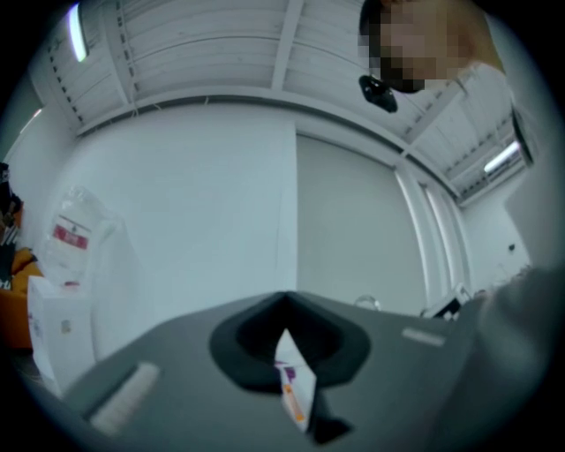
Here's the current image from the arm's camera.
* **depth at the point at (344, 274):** 0.751 meters
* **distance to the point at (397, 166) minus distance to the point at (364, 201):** 0.378 meters
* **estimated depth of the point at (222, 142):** 0.775 meters
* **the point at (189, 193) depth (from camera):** 0.590 meters
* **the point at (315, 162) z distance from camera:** 1.075 meters
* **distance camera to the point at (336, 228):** 0.863 meters
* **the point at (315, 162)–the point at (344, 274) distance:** 0.914 meters
